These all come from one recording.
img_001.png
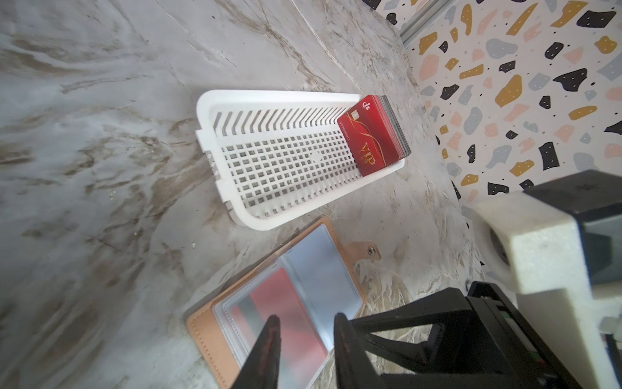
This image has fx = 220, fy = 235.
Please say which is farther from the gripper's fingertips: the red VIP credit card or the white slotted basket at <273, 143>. The red VIP credit card
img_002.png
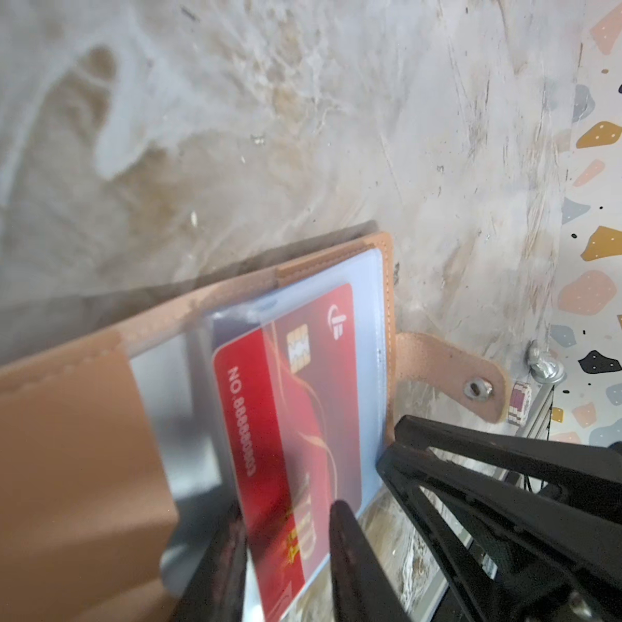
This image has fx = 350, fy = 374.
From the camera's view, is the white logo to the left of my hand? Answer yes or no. No
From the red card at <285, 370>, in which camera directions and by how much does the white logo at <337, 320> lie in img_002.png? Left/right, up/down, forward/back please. 0.015m right, 0.012m up, 0.013m forward
